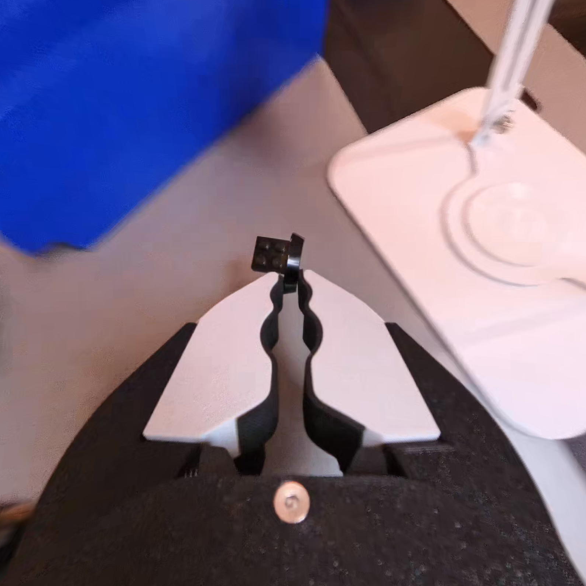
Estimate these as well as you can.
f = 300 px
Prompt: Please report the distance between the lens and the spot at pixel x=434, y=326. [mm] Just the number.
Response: 184

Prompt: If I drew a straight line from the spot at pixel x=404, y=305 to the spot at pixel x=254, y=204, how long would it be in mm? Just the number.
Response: 131

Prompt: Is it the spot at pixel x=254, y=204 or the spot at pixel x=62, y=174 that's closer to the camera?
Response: spot at pixel x=62, y=174

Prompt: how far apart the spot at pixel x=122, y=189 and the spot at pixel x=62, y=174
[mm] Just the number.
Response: 39

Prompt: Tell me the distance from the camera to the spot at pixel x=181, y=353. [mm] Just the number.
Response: 84

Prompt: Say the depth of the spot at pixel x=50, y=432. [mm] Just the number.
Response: 181

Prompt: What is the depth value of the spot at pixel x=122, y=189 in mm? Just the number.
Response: 206

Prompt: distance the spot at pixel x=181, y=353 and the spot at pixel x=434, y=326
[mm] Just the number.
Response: 156

